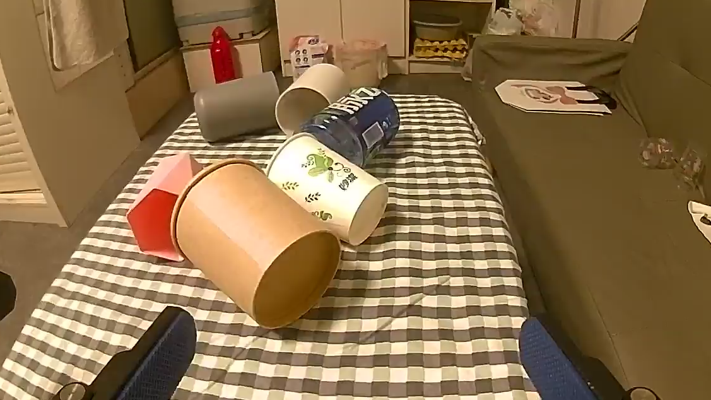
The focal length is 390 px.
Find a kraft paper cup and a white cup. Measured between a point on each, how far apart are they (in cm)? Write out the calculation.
Kraft paper cup: pixel (270, 255), depth ≈ 20.3 cm
White cup: pixel (322, 84), depth ≈ 42.6 cm
Offset across the image ≈ 16.0 cm
Depth offset = 42.6 - 20.3 = 22.3 cm
Straight-line distance = √(offset across the image² + depth offset²) = √(16.0² + 22.3²) = 27.4 cm
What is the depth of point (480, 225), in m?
0.31
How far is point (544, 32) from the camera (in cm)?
171.2
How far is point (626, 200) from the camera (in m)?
0.64
